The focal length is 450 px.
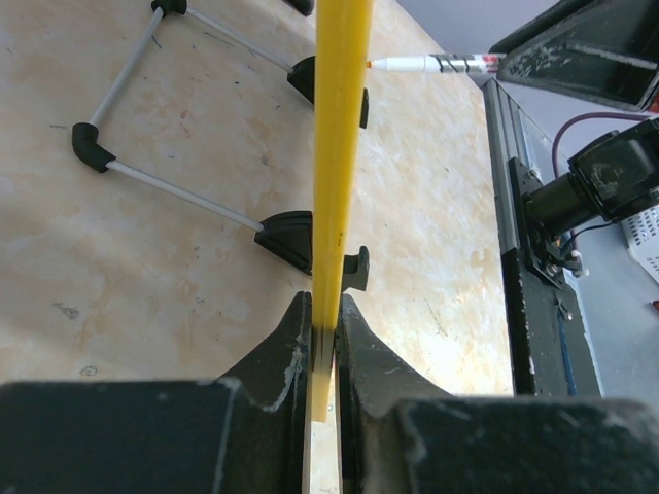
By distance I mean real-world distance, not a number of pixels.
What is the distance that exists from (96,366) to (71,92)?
137 mm

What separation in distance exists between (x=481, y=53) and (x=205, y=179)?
2.047ft

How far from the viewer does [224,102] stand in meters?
0.288

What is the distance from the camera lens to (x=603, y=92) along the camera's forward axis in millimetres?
248

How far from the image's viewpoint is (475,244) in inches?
17.02

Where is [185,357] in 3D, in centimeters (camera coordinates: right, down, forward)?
(-6.4, 4.9, 19.6)

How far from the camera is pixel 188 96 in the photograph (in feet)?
0.881

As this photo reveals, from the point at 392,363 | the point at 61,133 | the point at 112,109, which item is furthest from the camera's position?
the point at 112,109

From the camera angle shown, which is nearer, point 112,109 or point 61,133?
point 61,133

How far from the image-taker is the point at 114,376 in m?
0.174

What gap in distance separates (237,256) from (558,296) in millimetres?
398

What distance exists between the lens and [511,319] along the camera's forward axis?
0.427 m

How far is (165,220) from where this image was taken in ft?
0.722

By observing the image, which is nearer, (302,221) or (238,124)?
(302,221)

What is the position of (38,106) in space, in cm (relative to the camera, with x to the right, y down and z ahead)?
(-13.5, -6.5, 20.2)

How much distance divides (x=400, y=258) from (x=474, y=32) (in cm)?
52.1

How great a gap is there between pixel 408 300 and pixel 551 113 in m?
0.638

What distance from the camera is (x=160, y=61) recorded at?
0.872ft

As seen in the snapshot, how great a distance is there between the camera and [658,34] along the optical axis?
0.226 metres

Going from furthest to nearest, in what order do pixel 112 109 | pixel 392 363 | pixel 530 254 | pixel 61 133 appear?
pixel 530 254
pixel 112 109
pixel 61 133
pixel 392 363

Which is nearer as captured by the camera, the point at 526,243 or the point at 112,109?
the point at 112,109

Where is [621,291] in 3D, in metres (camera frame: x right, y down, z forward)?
(0.438, 0.067, 0.667)
